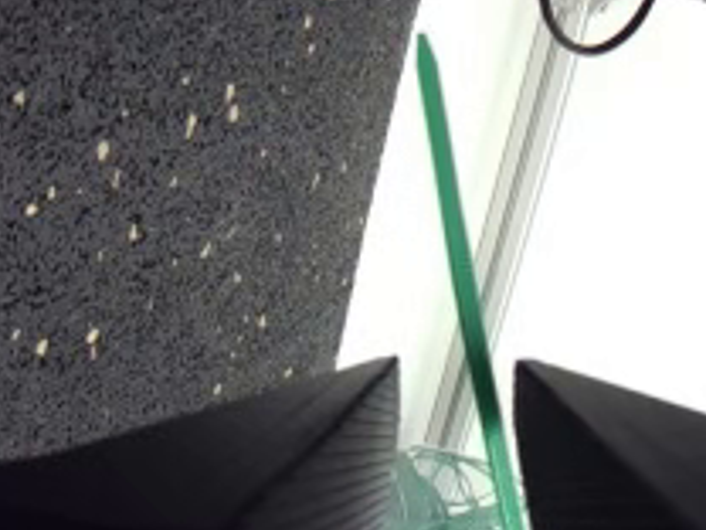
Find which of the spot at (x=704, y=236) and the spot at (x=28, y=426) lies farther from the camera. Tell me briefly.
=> My answer is the spot at (x=704, y=236).
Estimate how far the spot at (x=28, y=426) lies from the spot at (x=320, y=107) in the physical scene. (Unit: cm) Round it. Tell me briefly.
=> Roughly 17 cm.
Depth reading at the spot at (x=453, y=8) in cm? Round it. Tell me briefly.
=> Roughly 44 cm.
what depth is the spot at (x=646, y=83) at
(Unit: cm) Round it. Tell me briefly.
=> It's about 67 cm away.
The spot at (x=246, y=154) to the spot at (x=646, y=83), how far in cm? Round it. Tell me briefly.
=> It's about 53 cm.
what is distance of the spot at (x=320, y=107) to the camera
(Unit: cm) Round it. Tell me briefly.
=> 30 cm.
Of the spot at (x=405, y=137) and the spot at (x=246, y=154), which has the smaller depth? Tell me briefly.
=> The spot at (x=246, y=154).
